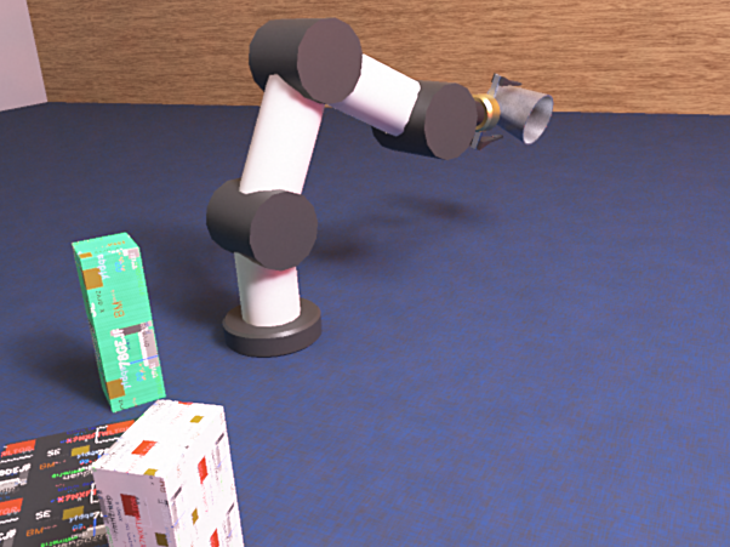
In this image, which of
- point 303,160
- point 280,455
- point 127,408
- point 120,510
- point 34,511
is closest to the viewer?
point 120,510

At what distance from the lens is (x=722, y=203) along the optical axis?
1.51 m

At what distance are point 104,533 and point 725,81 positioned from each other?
236.1 cm

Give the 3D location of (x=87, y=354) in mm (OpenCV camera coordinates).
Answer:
(-392, 115, 1026)

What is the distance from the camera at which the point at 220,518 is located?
1.943 ft

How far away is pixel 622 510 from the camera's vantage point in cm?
66.9

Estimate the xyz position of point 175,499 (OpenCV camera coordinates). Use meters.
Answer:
(-0.136, 0.162, 0.521)

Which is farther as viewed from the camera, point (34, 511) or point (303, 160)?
point (303, 160)

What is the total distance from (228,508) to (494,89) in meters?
0.82

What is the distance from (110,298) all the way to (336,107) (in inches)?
15.47

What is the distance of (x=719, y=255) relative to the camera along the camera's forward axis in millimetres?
1238

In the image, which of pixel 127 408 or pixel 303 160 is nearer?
pixel 127 408

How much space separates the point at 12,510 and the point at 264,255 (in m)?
0.40

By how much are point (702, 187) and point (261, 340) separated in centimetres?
113.7

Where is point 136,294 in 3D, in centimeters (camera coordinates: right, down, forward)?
(-26.7, 2.4, 84.6)

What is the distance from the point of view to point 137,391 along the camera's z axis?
883mm

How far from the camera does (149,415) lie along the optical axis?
1.903ft

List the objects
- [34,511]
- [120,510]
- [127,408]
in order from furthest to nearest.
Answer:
1. [127,408]
2. [34,511]
3. [120,510]

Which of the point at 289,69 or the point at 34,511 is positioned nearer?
the point at 34,511

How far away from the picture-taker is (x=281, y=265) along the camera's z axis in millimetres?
953

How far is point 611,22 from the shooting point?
245.0 centimetres

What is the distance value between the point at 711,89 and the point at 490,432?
202.9cm

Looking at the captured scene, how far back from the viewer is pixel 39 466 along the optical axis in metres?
0.76
